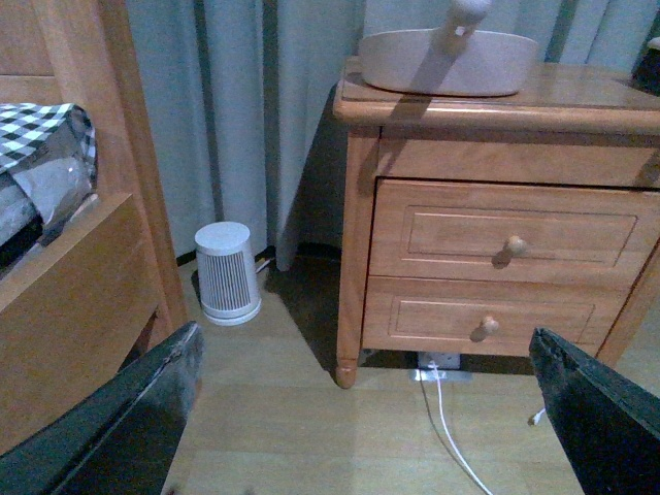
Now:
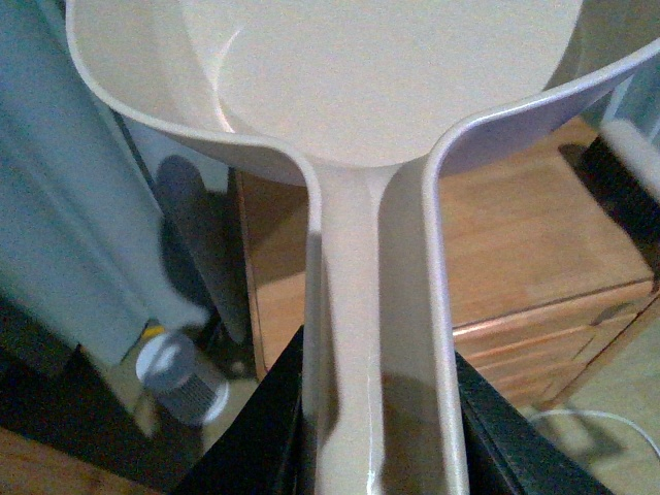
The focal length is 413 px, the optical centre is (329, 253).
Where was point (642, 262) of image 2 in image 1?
out of view
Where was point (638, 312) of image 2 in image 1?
out of view
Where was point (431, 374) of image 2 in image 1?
moved
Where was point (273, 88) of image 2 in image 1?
out of view
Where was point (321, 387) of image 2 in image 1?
moved
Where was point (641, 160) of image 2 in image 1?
out of view
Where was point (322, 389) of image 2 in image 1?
moved
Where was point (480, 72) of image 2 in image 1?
out of view
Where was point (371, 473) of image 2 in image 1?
out of view
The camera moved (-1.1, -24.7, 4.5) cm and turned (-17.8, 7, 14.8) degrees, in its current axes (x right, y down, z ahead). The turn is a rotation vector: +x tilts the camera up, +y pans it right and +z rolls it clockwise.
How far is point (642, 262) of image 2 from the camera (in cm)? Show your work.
Same point in image 1: out of view, so can't triangulate
Depth: about 41.6 cm
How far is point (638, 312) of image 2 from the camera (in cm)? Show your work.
Same point in image 1: out of view, so can't triangulate
Depth: about 49.1 cm
